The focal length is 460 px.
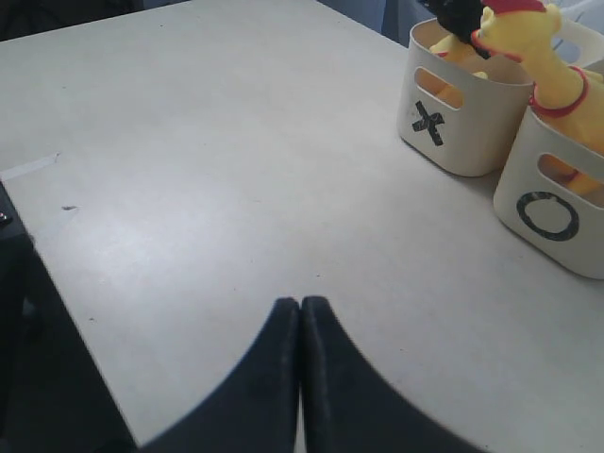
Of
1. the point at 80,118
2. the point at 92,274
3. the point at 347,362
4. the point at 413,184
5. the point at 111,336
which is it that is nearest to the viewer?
the point at 347,362

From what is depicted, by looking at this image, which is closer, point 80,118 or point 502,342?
point 502,342

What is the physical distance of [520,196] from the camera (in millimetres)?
514

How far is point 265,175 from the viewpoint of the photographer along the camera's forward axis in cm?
59.8

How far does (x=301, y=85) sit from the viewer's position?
2.517 ft

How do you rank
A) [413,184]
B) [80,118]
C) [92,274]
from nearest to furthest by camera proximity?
[92,274], [413,184], [80,118]

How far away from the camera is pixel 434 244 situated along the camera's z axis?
525 millimetres

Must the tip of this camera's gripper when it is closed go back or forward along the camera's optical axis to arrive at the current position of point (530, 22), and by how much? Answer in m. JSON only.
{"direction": "forward", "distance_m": 0.239}

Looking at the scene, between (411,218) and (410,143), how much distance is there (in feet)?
0.48

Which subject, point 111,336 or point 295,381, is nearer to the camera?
point 295,381

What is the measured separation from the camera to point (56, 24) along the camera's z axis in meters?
1.60

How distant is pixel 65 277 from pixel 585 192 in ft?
1.73

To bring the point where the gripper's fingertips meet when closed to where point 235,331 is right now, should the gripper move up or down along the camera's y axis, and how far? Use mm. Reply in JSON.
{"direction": "down", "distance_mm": 85}

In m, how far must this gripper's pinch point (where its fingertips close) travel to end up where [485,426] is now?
0.34

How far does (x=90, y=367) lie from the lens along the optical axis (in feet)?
1.33

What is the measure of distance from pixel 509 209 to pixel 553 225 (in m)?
0.05

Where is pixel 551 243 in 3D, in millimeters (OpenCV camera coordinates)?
(271, 40, 506)

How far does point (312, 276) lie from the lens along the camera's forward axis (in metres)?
0.48

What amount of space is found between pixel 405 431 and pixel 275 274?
0.43 m

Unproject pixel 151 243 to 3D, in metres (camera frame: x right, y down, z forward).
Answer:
(-0.162, 0.040, 0.507)

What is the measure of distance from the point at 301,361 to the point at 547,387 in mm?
402

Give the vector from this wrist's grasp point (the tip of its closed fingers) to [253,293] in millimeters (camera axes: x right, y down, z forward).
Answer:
(-47, 55, 346)

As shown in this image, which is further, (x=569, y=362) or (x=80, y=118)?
(x=80, y=118)

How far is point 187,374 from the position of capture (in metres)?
0.40

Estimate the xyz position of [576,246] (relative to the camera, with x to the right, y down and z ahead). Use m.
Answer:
(0.284, 0.042, 0.484)

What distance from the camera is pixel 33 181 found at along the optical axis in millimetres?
568

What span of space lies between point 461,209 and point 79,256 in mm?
437
